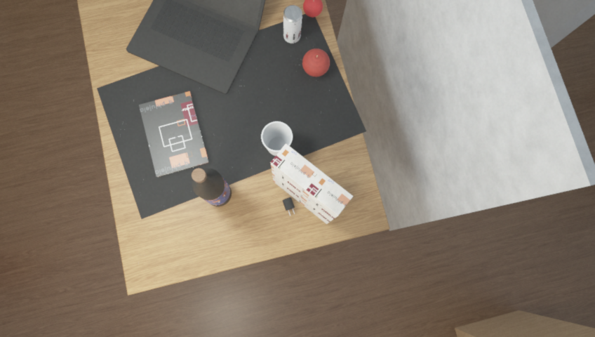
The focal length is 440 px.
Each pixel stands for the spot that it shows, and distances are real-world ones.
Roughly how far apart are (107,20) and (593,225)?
2302 mm

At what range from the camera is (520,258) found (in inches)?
83.49

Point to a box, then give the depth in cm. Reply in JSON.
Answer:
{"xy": [309, 184], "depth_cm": 100.0}

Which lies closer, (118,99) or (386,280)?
(118,99)

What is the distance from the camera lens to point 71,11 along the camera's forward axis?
229.6 cm

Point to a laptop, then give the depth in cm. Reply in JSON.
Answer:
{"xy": [198, 38], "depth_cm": 134.5}

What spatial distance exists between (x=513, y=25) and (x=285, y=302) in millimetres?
1577

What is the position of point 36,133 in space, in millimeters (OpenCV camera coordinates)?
(-1278, -174, 2169)

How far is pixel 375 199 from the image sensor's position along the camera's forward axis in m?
1.280

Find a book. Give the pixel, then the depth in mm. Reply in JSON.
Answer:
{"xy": [173, 134], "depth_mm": 1284}

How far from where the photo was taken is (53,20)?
89.91 inches

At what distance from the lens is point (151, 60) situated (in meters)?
1.327

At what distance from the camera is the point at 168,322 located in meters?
2.019

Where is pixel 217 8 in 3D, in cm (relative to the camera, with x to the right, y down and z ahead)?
(-24.5, -48.9, 135.1)

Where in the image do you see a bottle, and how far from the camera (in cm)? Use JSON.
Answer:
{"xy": [210, 187], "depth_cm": 104.7}

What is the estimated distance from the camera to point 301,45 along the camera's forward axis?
4.475 ft

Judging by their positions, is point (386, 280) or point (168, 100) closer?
point (168, 100)

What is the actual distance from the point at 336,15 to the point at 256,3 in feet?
3.722

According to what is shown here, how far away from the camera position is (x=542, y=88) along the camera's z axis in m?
0.792

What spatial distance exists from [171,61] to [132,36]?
0.143 m

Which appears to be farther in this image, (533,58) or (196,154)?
(196,154)
